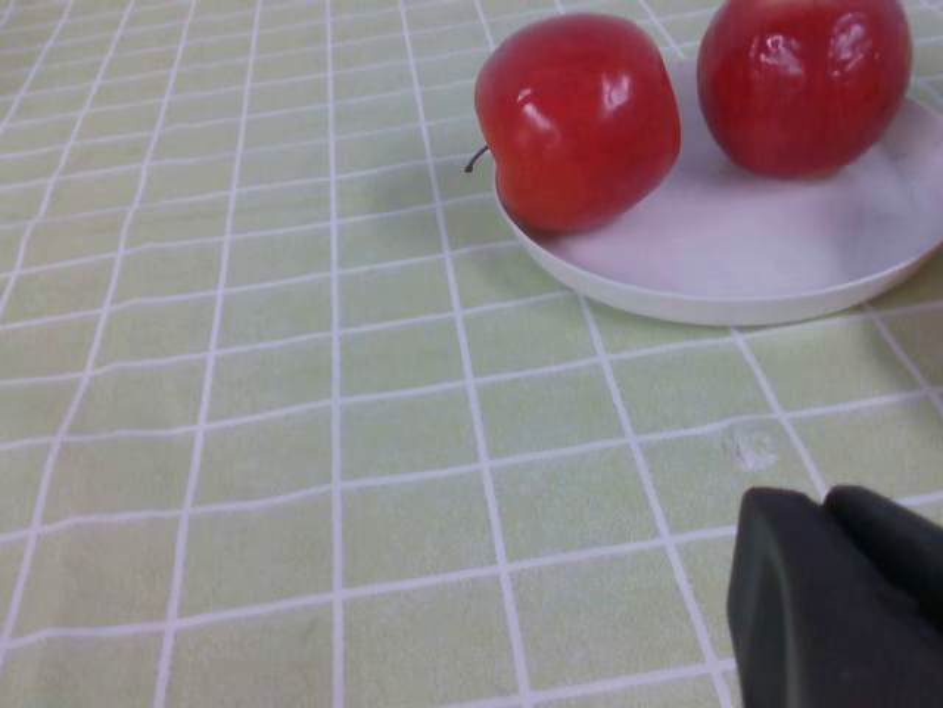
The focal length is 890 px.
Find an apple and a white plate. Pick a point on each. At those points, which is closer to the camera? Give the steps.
Apple: pixel (575, 95), depth ≈ 31.4 cm
White plate: pixel (728, 247), depth ≈ 35.0 cm
Depths: 31.4 < 35.0
Answer: apple
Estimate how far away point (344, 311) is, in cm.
35.2
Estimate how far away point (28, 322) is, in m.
0.375
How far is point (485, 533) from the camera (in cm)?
26.6
